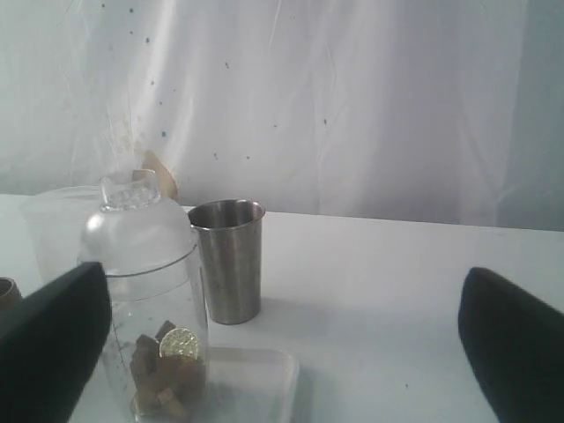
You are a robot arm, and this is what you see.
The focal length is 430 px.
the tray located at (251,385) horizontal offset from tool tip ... 2.7 cm left.
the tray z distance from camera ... 41.0 cm.
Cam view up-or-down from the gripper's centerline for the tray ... Down.
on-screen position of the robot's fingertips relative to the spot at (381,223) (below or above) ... Below.
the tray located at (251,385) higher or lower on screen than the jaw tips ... Lower.
